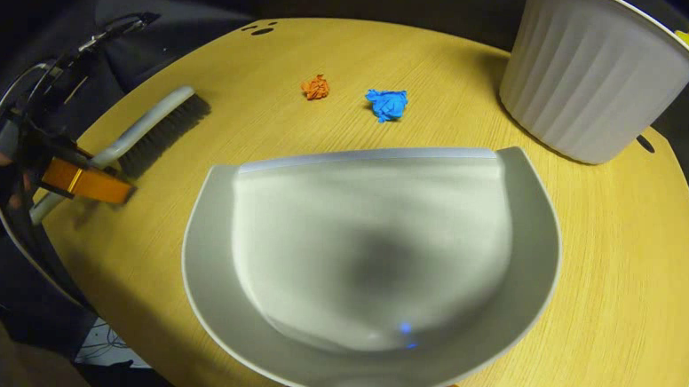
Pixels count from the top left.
**Question:** Please report how much more distance separates the camera from the point at <595, 193> than from the point at <566, 309>.
A. 2.7 inches B. 13.0 inches C. 5.9 inches
**Answer:** A.

**Question:** Report the point-to-point distance between the point at <566, 309> and the point at <595, 193>.
A. 3.8 inches B. 6.5 inches
**Answer:** B.

**Question:** Which one is closer up, the point at <324, 315> or the point at <479, 107>?
A. the point at <479, 107> B. the point at <324, 315>
**Answer:** B.

**Question:** Work out how far the point at <403, 356> is from the point at <459, 372>.
A. 0.9 inches B. 1.6 inches
**Answer:** B.

**Question:** What's the depth to the point at <403, 356>?
A. 15.3 inches B. 27.2 inches C. 4.9 inches D. 8.6 inches
**Answer:** C.

